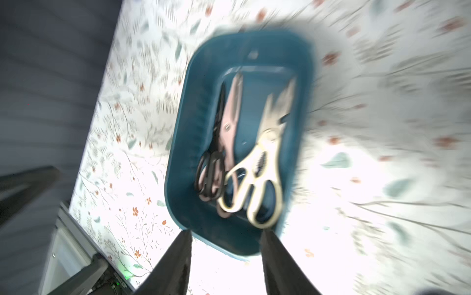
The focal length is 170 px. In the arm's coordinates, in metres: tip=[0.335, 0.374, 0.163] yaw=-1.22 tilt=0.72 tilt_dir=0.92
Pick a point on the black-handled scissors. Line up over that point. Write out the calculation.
Black-handled scissors: pixel (210, 175)
Going straight down, the gripper lands at: (274, 198)
Error right in the picture ≈ -0.090 m
Error up in the picture ≈ 0.025 m
Picture right, in the arm's axes = (cos(yaw), sin(yaw)) = (cos(-1.22), sin(-1.22)) = (0.344, -0.939)
Picture up, in the arm's axes = (-sin(yaw), cos(yaw)) = (0.939, 0.344)
Move = error right * picture right + error up * picture up = -0.090 * (0.344, -0.939) + 0.025 * (0.939, 0.344) = (-0.007, 0.093) m
New position = tip + move = (0.335, 0.374) + (-0.007, 0.093) = (0.328, 0.467) m
Length of the move = sqrt((-0.007)^2 + 0.093^2) = 0.093 m
Lined up to begin with (within 0.02 m)? 0.093 >= 0.02, so no
